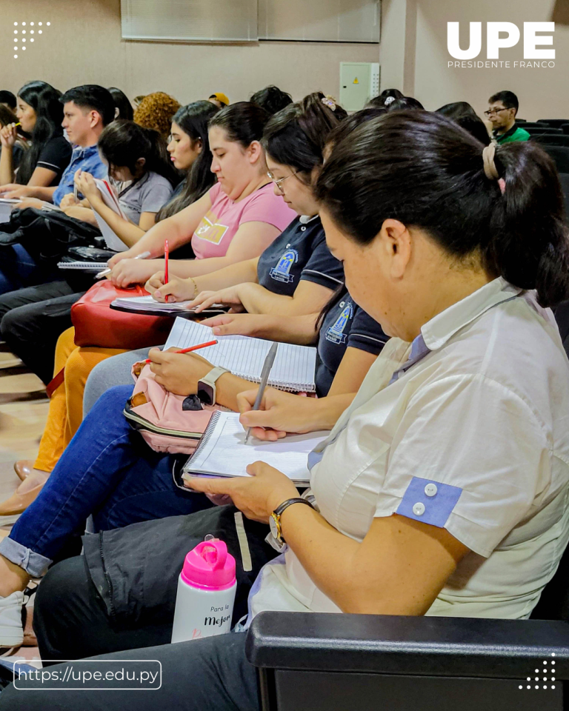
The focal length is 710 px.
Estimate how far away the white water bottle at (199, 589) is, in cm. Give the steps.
Edge pixels: (211, 535), (198, 638)
True size ≈ 14.9 cm
Apparent size = sqrt((211 - 198)^2 + (638 - 535)^2) = 104 px
Depth = focal length * true size / apparent size = 710 * 14.9 / 104 = 101.7 cm
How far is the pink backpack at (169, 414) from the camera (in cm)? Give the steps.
Edge pixels: (133, 367), (212, 413)
True size ≈ 18.1 cm
Apparent size = sqrt((212 - 133)^2 + (413 - 367)^2) = 91 px
Depth = focal length * true size / apparent size = 710 * 18.1 / 91 = 141.2 cm
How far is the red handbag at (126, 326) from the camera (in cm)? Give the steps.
Edge pixels: (70, 318), (173, 318)
True size ≈ 29.4 cm
Apparent size = 173 - 70 = 103 px
Depth = focal length * true size / apparent size = 710 * 29.4 / 103 = 202.7 cm
